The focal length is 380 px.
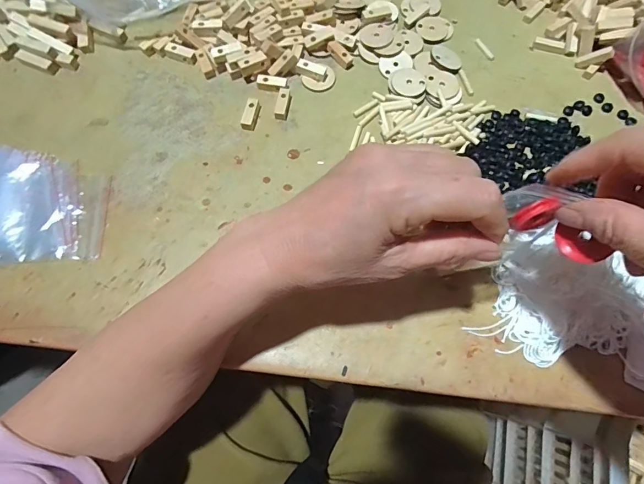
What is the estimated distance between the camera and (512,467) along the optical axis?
545 millimetres

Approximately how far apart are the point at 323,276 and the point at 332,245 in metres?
0.021

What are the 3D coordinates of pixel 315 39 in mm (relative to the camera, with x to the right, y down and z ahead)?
(-6, -206, 390)

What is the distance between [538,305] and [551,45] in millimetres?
287

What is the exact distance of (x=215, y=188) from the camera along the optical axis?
0.351 meters

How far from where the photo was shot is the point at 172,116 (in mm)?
377

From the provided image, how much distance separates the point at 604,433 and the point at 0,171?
63.2 cm

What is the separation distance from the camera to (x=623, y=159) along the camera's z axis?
6.58 inches

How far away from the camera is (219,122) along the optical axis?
0.375 m

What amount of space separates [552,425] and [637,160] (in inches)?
17.13

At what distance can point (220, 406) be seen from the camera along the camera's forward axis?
39.9cm

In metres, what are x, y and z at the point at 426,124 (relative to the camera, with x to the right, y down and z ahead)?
(0.099, -0.110, 0.361)

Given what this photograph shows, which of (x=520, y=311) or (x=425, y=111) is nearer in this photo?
(x=520, y=311)

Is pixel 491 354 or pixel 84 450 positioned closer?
pixel 84 450

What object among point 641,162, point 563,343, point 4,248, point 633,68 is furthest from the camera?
point 633,68

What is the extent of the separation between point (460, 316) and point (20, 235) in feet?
1.251

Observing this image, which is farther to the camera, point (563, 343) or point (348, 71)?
point (348, 71)

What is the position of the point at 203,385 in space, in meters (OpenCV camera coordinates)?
(-0.085, 0.103, 0.274)

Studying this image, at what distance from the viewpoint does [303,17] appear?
40.1 cm

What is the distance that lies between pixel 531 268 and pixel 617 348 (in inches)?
3.41

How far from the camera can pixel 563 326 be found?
0.290 m

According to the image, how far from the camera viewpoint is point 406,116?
367mm

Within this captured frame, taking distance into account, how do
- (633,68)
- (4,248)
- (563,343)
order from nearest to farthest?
(563,343), (4,248), (633,68)
